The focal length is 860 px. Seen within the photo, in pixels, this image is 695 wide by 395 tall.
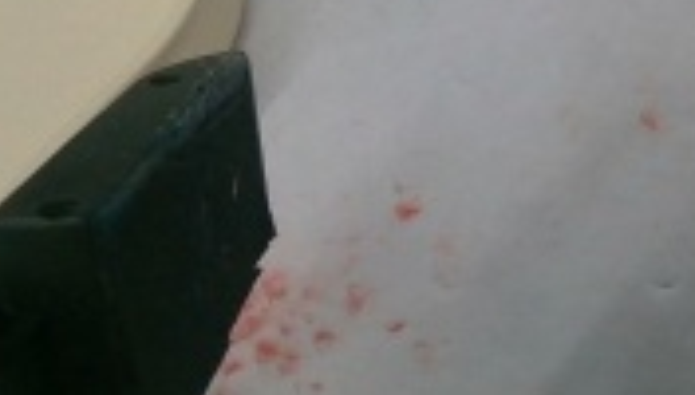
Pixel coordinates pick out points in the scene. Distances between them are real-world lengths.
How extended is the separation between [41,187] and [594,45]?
10.3cm

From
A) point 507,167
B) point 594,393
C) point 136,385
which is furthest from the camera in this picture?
point 507,167

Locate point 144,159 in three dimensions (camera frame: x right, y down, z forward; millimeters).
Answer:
(-19, -4, 87)

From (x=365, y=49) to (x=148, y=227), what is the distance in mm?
96

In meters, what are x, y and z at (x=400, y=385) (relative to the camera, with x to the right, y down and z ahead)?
(0.009, 0.030, 0.141)

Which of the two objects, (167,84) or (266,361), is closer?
(167,84)

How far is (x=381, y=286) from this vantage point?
0.150 metres

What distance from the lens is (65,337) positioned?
82 mm

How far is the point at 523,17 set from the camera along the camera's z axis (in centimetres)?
16.1

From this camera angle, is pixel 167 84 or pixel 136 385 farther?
pixel 167 84

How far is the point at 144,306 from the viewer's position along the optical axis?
0.084 m

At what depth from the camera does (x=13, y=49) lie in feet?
0.695

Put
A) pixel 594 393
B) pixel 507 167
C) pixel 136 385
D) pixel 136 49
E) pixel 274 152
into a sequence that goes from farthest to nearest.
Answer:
pixel 136 49 → pixel 274 152 → pixel 507 167 → pixel 594 393 → pixel 136 385

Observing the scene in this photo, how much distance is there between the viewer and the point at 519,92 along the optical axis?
0.154m

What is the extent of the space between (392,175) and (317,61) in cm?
3.3

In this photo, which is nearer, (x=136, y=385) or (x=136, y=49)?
(x=136, y=385)

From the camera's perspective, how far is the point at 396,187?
0.156 m

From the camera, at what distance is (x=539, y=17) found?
0.522ft

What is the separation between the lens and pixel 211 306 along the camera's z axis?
97 millimetres

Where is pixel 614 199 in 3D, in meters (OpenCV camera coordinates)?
(0.045, 0.000, 0.138)

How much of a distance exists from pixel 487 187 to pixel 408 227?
1.6 centimetres

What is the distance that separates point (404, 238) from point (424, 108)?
26mm

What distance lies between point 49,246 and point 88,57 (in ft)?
0.429
